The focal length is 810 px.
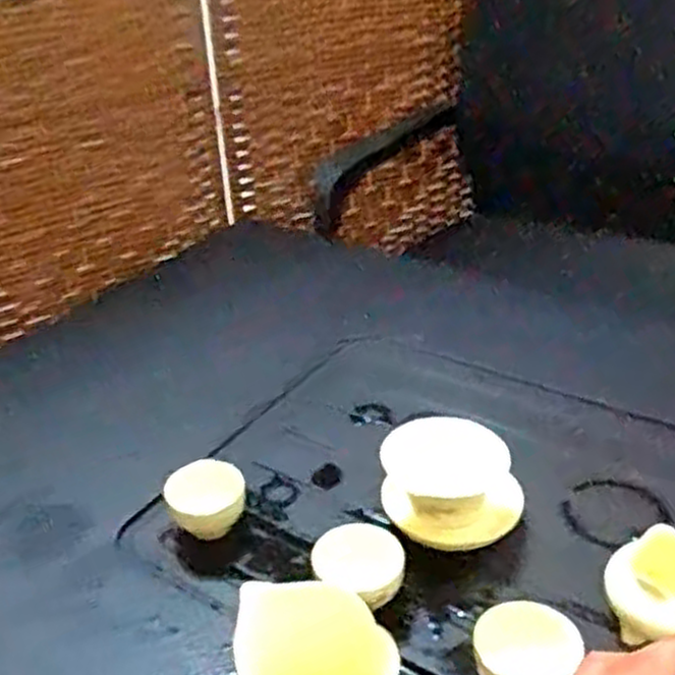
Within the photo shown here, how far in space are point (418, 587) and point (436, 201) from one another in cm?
92.7

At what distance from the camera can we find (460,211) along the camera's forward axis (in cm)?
148.6

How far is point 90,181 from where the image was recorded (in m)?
1.182

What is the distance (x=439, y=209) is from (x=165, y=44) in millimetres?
556

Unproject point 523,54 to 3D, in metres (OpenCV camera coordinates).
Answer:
(0.292, -0.447, 1.326)

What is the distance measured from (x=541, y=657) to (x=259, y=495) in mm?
259

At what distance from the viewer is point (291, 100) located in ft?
4.153

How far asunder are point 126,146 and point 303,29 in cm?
31.6

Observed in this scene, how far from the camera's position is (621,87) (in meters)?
1.311

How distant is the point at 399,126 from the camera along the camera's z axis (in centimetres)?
133.1

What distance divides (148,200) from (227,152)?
5.63 inches

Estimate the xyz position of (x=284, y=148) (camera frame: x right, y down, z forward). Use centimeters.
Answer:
(-8.8, -29.9, 130.0)

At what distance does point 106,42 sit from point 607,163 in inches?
31.82

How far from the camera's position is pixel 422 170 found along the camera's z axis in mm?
1385

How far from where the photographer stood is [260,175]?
1304mm

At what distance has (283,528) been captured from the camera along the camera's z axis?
0.621 meters

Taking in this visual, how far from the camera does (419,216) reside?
1.449 meters

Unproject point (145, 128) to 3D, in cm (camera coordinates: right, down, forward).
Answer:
(-28.7, -30.6, 119.3)
